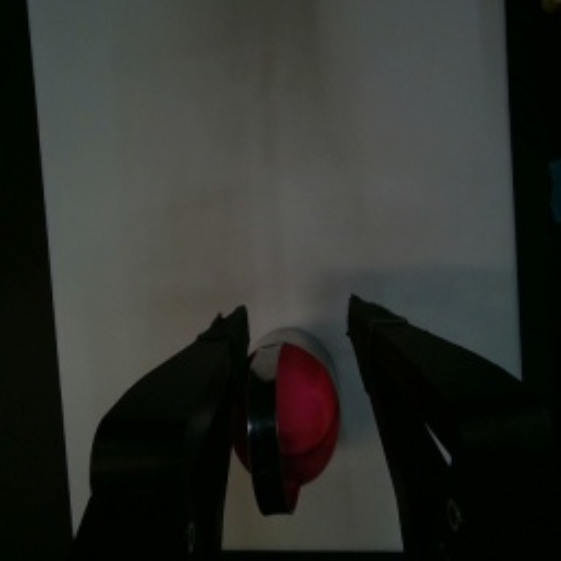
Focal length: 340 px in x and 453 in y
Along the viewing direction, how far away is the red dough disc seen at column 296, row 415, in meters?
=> 0.154 meters
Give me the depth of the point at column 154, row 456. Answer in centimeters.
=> 7.1 centimeters
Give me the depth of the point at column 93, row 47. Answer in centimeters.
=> 20.1 centimeters
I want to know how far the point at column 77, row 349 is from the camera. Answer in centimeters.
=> 20.9 centimeters
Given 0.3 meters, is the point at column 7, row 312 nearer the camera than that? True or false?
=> true
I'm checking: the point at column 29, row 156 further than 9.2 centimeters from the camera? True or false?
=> true
